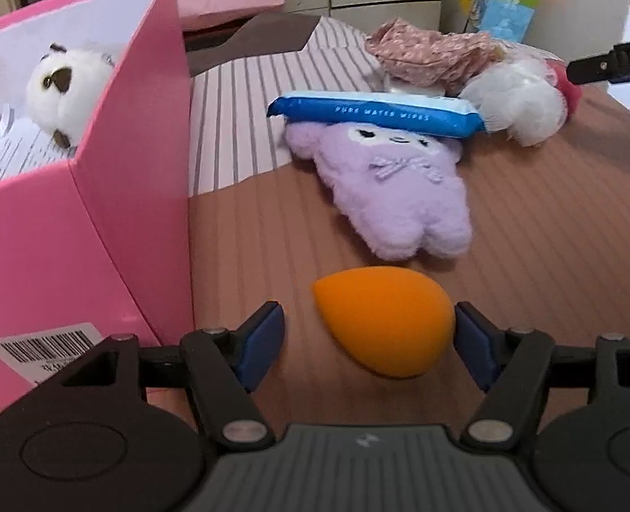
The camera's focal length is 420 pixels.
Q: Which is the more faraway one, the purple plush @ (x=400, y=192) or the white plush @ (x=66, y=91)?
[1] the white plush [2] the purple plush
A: 1
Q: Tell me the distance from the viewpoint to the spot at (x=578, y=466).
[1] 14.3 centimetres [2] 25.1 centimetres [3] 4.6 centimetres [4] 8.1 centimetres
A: 3
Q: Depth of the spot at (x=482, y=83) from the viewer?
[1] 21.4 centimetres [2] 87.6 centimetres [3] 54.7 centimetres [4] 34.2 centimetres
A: 1
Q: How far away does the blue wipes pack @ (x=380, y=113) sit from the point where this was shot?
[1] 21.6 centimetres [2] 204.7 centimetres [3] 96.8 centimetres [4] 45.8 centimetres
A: 1
